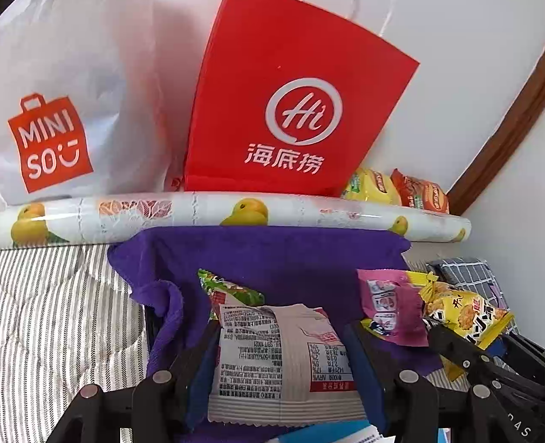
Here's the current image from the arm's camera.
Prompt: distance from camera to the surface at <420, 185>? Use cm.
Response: Roughly 49.8 centimeters from the viewpoint.

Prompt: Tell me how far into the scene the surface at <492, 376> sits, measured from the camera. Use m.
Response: Roughly 0.088 meters from the viewpoint.

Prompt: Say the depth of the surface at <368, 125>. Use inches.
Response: Roughly 11.4 inches.

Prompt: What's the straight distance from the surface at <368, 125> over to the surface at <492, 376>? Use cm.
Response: Around 28.7 centimeters, point to point.

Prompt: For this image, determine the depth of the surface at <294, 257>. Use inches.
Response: 12.1 inches from the camera.

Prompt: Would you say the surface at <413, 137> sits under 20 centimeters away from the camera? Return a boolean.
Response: false

